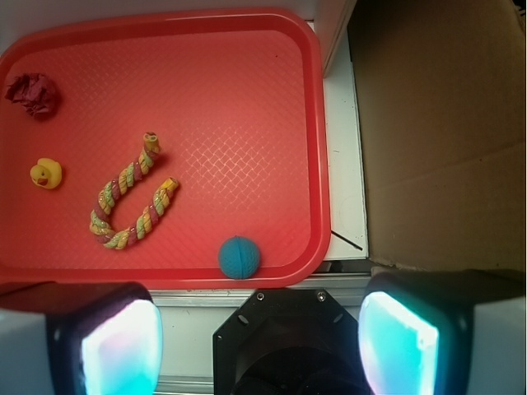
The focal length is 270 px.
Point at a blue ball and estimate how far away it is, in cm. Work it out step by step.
Location: (240, 257)
Edges: (239, 236), (239, 279)
Size in the image = 279 − 236 = 43 px
Actual size ≈ 4.0 cm
Distance from the camera = focal length × actual size / size in the image = 270 × 4.0 / 43 = 25.1 cm
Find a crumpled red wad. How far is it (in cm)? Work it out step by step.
Location: (34, 93)
Edges: (14, 78), (54, 106)
Size in the image = √((54 − 14)² + (106 − 78)²) = 49 px
Actual size ≈ 5.4 cm
Distance from the camera = focal length × actual size / size in the image = 270 × 5.4 / 49 = 29.8 cm
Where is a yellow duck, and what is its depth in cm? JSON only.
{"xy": [46, 174], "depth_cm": 28.3}
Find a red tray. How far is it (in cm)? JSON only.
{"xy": [247, 82], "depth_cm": 30.5}
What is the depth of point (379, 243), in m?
0.26
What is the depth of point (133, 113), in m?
0.31
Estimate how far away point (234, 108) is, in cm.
30.2
